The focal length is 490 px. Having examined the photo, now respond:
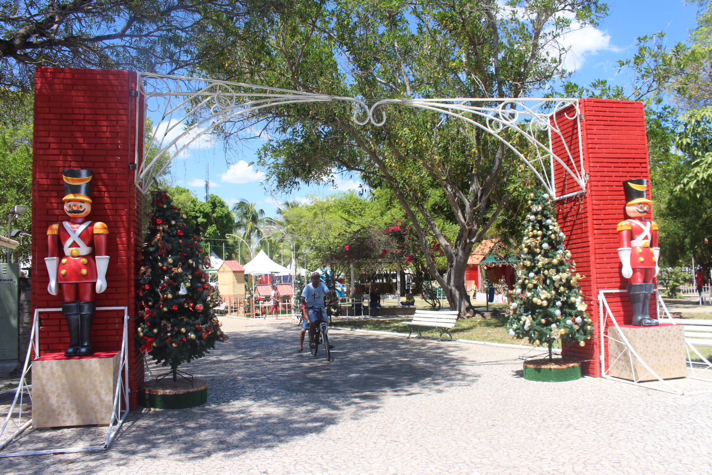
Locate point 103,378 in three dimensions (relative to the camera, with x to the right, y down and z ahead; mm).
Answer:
(-2891, 1614, 5621)

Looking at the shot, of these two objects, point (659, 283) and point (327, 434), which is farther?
point (659, 283)

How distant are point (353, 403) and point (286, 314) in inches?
700

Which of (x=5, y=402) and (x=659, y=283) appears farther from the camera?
(x=659, y=283)

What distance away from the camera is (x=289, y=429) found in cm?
536

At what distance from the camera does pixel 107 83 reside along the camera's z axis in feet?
21.1

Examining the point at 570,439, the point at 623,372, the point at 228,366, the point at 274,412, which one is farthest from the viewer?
the point at 228,366

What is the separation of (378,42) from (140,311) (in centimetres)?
964

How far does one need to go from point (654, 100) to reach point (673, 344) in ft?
32.2

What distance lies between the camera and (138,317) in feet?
21.1

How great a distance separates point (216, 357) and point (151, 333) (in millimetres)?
4703

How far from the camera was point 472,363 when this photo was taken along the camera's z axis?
9.18m

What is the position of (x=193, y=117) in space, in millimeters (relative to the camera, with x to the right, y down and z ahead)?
(-4006, -2962, 12133)

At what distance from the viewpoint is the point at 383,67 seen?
511 inches

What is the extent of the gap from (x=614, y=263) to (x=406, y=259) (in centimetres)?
1216

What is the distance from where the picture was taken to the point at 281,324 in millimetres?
19000

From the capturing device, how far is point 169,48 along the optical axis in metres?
9.45

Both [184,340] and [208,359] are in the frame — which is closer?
[184,340]

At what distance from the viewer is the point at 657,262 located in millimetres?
7543

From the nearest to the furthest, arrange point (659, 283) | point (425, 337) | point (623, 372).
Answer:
point (623, 372) → point (425, 337) → point (659, 283)

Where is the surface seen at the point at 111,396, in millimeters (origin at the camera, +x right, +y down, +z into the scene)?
(-2797, 1820, 5629)

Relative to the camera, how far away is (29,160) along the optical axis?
1848 centimetres

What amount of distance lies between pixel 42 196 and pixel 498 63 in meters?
11.8
